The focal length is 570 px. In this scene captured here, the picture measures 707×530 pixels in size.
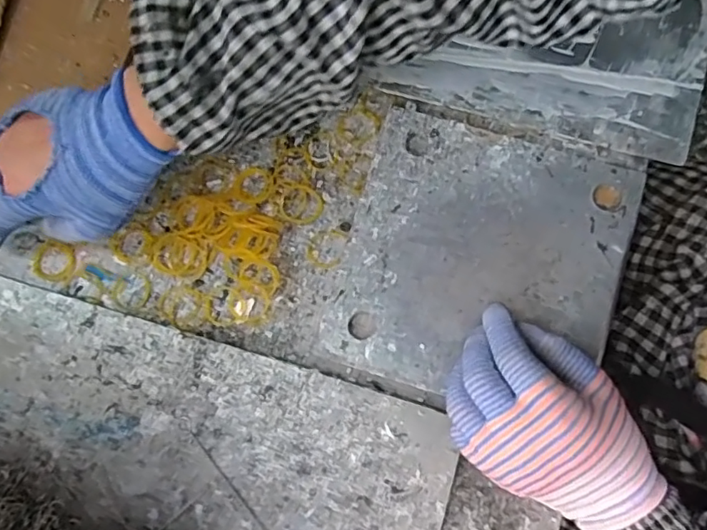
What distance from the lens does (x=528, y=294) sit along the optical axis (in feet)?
1.309

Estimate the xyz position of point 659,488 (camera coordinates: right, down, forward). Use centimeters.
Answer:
(18.2, 13.3, 33.7)

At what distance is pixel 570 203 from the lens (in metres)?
0.408

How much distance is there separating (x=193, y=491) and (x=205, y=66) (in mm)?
269

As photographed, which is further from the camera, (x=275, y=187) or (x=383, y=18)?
(x=275, y=187)

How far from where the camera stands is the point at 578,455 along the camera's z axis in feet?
1.076

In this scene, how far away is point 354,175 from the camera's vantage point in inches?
16.79

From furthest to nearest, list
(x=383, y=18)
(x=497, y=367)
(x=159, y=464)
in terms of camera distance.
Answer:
1. (x=159, y=464)
2. (x=497, y=367)
3. (x=383, y=18)

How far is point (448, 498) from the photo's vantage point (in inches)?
14.83

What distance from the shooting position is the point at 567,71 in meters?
0.426

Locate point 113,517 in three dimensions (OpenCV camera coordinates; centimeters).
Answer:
(-15.9, 16.7, 37.7)

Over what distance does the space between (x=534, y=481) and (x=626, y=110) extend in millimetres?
272

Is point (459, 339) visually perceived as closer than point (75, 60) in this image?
Yes

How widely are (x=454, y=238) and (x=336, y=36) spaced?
0.171 meters

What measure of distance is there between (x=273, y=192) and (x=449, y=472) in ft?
0.766

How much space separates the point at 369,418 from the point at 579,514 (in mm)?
144

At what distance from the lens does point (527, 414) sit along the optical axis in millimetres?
330

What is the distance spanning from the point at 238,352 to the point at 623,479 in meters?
0.256

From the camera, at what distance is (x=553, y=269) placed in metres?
0.401

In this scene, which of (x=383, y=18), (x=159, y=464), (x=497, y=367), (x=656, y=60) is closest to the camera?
(x=383, y=18)

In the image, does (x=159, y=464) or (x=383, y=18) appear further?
(x=159, y=464)

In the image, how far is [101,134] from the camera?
335 millimetres

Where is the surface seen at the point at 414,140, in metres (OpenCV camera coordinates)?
(0.046, -0.093, 0.428)
